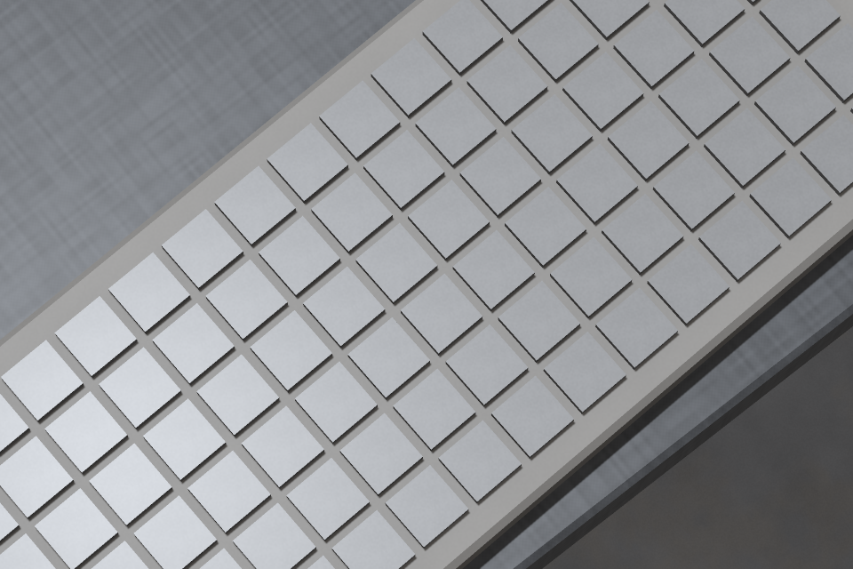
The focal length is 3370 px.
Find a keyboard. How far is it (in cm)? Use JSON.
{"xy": [429, 286], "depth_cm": 92.6}
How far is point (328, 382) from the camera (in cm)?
91.9
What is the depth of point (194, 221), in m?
0.930
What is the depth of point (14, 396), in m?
0.921
